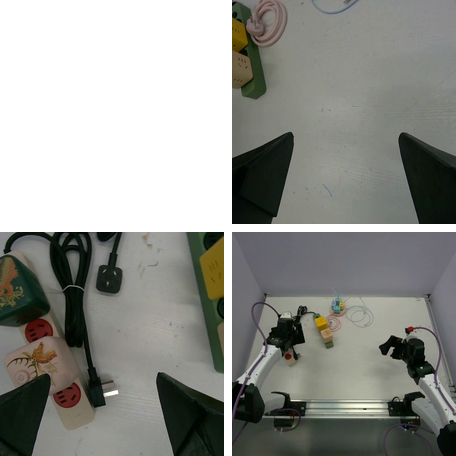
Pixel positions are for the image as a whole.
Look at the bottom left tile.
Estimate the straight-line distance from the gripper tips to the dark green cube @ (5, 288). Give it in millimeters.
127

